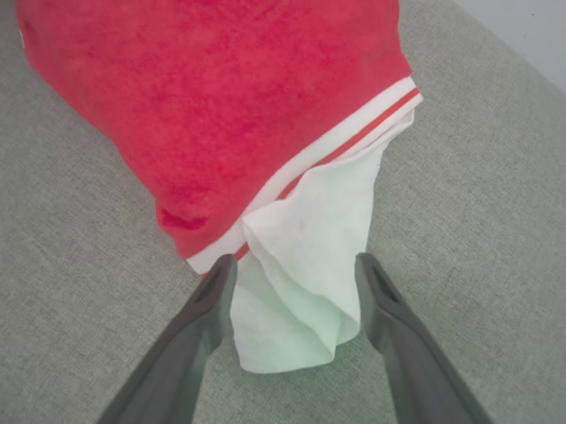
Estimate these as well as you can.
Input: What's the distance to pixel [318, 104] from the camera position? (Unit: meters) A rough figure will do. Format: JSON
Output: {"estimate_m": 0.13}
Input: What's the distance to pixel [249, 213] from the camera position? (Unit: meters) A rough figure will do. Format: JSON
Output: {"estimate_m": 0.12}
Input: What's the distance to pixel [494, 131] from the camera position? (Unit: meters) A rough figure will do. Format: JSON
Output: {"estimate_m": 0.20}
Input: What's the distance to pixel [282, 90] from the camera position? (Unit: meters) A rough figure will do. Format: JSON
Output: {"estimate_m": 0.13}
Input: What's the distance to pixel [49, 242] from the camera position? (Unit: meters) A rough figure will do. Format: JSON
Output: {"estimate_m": 0.14}
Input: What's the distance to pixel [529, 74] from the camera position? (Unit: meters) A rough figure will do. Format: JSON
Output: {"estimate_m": 0.23}
